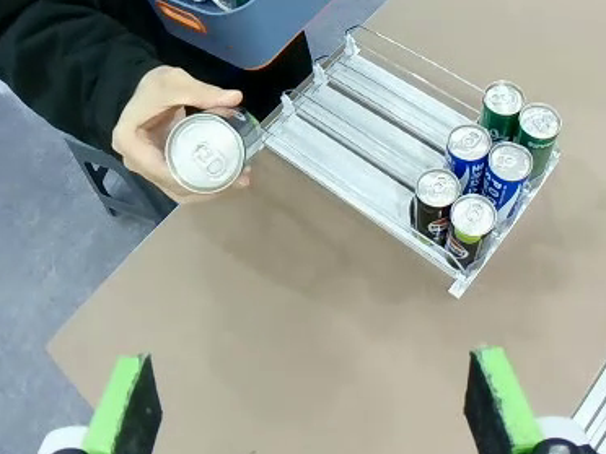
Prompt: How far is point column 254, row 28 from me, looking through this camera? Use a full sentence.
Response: The camera is separated from point column 254, row 28 by 57.1 cm.

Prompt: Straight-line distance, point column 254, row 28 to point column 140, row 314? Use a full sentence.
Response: From point column 254, row 28 to point column 140, row 314 it is 42.1 cm.

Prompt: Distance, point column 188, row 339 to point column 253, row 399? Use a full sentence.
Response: The segment joining point column 188, row 339 and point column 253, row 399 has a length of 12.0 cm.

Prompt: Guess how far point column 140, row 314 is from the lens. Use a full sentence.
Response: The range from the camera to point column 140, row 314 is 77.8 cm.

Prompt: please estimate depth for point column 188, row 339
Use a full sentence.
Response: The distance from the camera to point column 188, row 339 is 75.3 cm.

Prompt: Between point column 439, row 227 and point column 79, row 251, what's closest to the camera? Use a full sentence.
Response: Comparing point column 439, row 227 and point column 79, row 251, the smaller distance from the camera belongs to point column 439, row 227.

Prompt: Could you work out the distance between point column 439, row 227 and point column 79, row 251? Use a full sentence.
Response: The Euclidean distance from point column 439, row 227 to point column 79, row 251 measures 149.2 cm.

